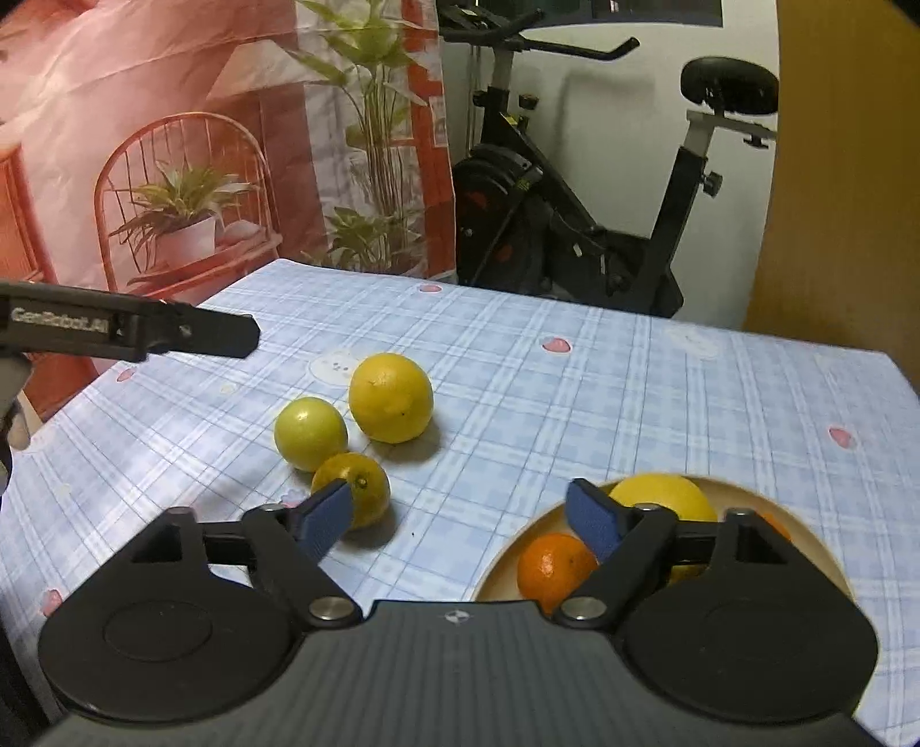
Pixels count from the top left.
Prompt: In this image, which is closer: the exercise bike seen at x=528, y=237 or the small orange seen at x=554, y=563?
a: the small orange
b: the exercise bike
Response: a: the small orange

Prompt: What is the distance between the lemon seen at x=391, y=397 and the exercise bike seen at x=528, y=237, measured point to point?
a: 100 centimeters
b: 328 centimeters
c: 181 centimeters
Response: a: 100 centimeters

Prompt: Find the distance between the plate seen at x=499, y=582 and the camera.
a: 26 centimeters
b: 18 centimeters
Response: b: 18 centimeters

